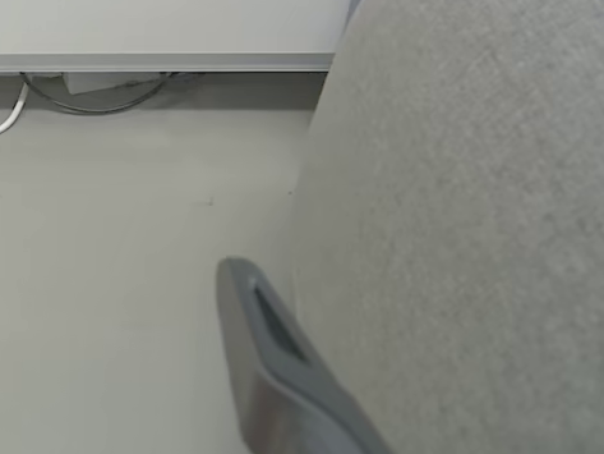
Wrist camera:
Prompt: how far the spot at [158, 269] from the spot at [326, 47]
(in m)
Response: 0.276 m

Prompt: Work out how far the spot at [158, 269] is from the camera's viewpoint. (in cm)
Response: 52.3 cm

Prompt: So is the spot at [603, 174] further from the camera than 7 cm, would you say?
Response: Yep

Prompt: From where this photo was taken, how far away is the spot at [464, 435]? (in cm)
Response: 17.3 cm

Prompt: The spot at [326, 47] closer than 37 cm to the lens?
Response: Nope

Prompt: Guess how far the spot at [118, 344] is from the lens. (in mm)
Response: 465 mm

